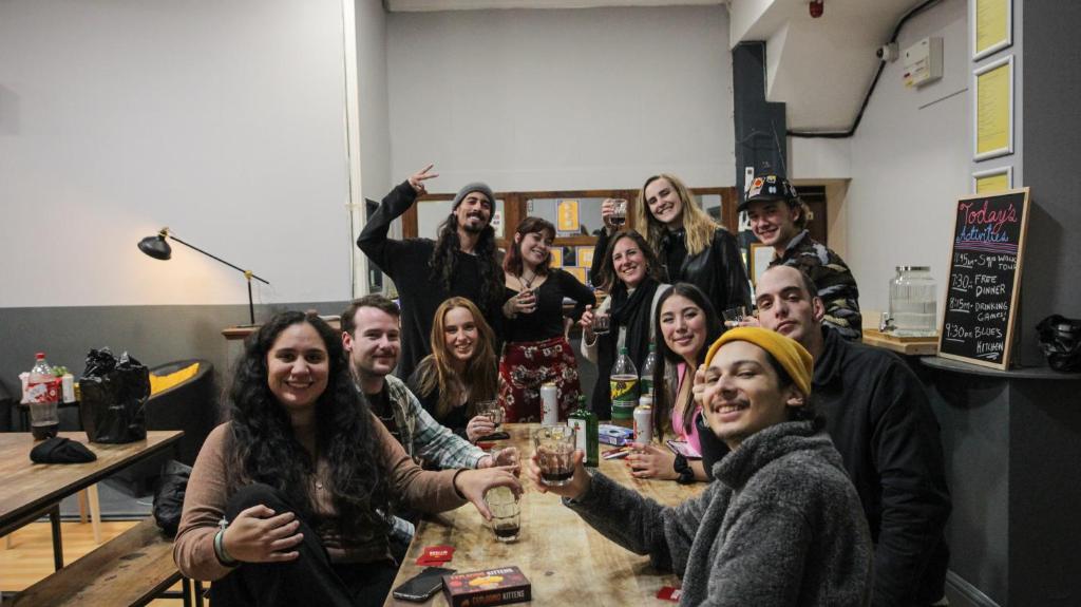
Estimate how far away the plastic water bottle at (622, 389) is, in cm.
269.3
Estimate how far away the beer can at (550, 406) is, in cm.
256.6
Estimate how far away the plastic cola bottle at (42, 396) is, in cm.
307.6
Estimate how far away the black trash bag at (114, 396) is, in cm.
298.0
